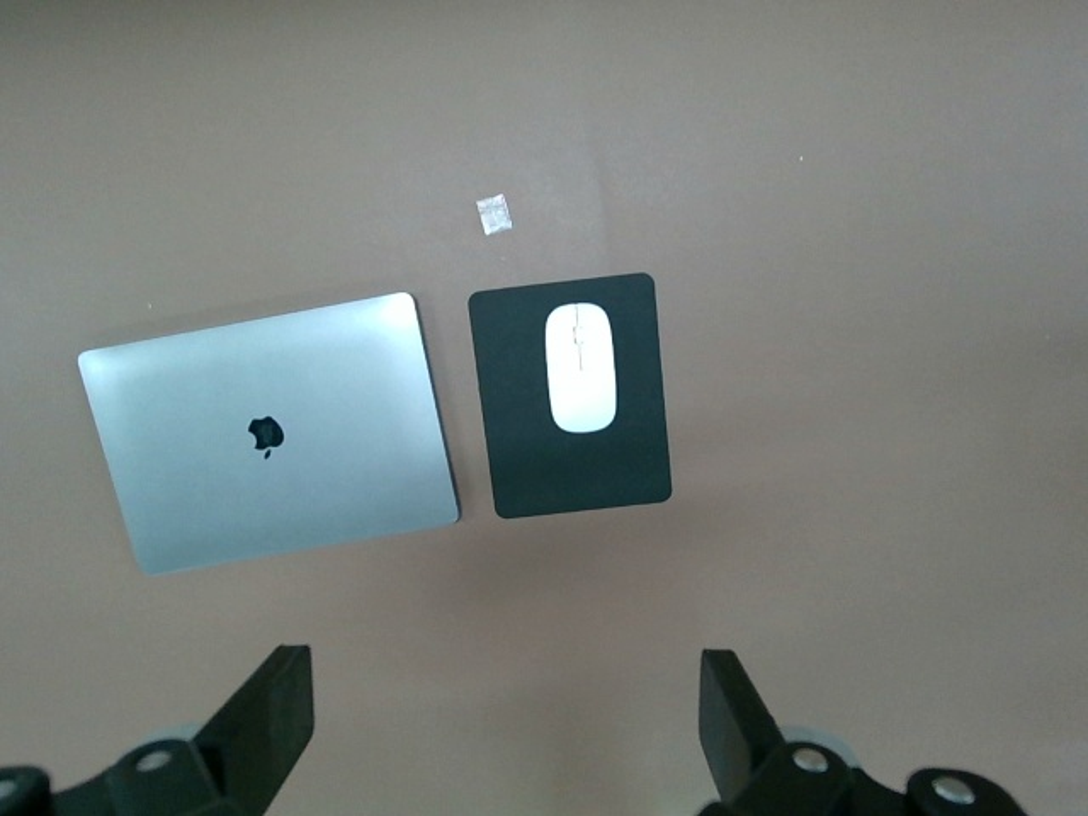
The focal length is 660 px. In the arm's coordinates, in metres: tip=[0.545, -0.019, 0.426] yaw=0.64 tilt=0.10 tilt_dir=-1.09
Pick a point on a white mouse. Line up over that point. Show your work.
White mouse: pixel (575, 330)
Spot straight below the gripper: (545, 394)
Gap right in the picture ≈ 0.028 m
Gap up in the picture ≈ 0.055 m
Picture right, in the arm's axes = (cos(yaw), sin(yaw)) = (cos(0.64), sin(0.64)) = (0.802, 0.597)
Picture up, in the arm's axes = (-sin(yaw), cos(yaw)) = (-0.597, 0.802)
Move = gap right × picture right + gap up × picture up = 0.028 × (0.802, 0.597) + 0.055 × (-0.597, 0.802) = (-0.010, 0.061) m
New position = tip + move = (0.545, -0.019) + (-0.010, 0.061) = (0.535, 0.042) m
Distance to move = √((-0.010)² + 0.061²) = 0.062 m
Lined up already (within 0.02 m)? 0.062 ≥ 0.02, so no
